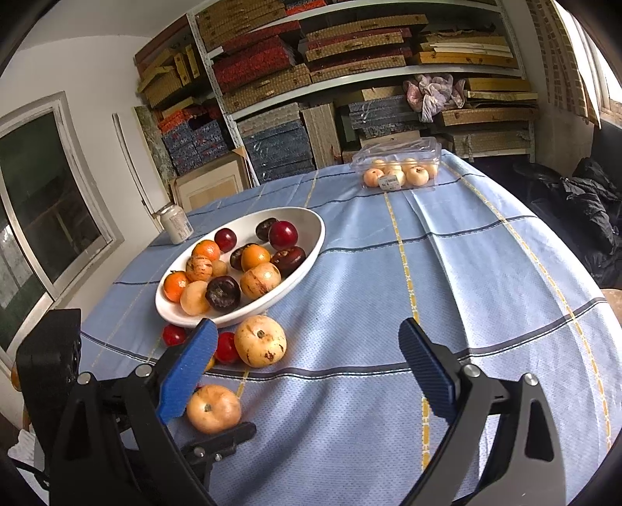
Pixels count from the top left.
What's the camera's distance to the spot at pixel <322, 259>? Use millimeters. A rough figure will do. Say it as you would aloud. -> two hundred ninety-seven millimetres
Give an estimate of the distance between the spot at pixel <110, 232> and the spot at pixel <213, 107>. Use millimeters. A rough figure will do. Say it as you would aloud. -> one thousand one hundred thirty-six millimetres
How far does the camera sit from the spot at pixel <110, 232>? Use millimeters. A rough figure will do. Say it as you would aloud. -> one thousand one hundred fifty-one millimetres
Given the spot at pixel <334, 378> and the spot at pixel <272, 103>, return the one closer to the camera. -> the spot at pixel <334, 378>
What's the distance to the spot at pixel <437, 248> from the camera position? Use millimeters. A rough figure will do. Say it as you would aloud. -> two hundred forty-nine millimetres
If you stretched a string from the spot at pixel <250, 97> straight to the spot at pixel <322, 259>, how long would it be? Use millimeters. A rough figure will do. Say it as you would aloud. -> one thousand two hundred eighty-nine millimetres
